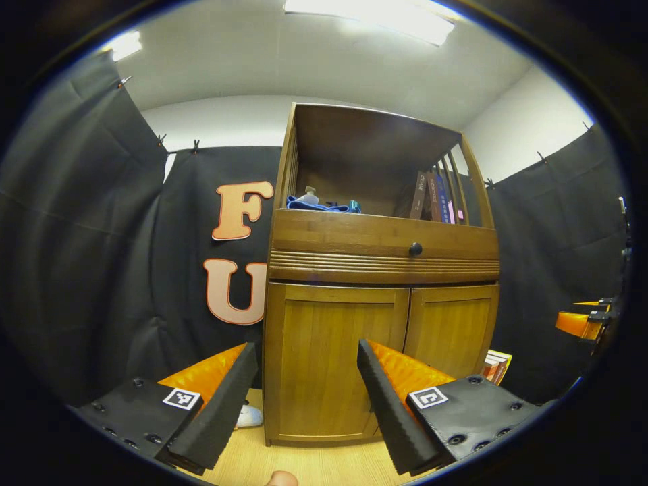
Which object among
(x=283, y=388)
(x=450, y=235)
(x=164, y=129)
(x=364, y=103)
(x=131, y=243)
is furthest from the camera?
(x=364, y=103)

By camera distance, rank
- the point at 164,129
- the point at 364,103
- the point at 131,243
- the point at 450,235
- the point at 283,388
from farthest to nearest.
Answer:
the point at 364,103, the point at 164,129, the point at 131,243, the point at 450,235, the point at 283,388

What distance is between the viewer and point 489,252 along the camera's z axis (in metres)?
0.412

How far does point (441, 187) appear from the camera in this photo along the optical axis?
0.661 m

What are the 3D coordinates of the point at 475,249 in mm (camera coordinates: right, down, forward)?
(353, 15, 413)

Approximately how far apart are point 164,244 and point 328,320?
821 millimetres

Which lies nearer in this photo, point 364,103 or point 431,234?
point 431,234

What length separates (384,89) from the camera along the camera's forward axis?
1629mm

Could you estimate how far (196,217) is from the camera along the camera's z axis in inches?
33.97

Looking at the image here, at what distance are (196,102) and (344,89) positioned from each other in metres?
1.532

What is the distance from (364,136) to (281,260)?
0.591 m

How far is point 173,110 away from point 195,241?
6.387 feet

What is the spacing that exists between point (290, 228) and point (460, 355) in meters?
0.489

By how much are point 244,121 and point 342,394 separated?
2.021 meters

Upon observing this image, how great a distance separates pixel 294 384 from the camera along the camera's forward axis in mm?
335

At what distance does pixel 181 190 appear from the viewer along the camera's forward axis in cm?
84.2

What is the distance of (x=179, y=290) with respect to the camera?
2.508 ft

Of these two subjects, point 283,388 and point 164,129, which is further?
point 164,129

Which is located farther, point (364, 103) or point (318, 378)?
point (364, 103)

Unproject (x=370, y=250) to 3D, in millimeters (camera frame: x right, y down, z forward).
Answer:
(86, 16, 395)

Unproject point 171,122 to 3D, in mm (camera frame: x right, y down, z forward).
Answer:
(-1449, -1360, 1392)

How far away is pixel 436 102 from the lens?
5.486ft

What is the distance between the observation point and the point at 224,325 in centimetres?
80.4
